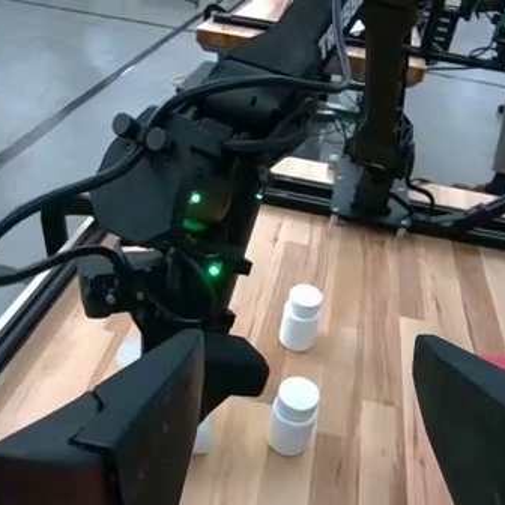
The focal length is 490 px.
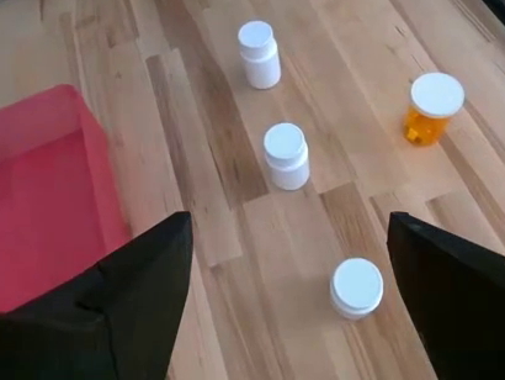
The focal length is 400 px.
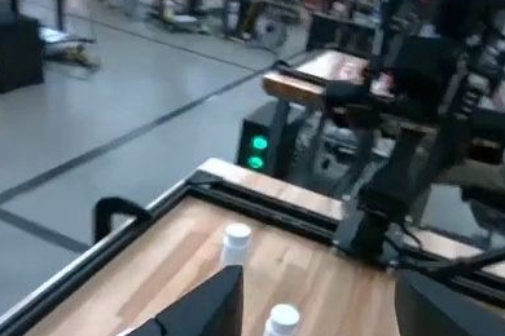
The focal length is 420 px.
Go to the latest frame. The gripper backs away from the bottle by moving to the right.
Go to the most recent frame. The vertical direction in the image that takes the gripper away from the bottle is up.
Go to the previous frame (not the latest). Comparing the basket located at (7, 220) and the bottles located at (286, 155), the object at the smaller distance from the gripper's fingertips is the bottles.
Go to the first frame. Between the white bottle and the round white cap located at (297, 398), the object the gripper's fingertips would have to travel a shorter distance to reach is the round white cap.
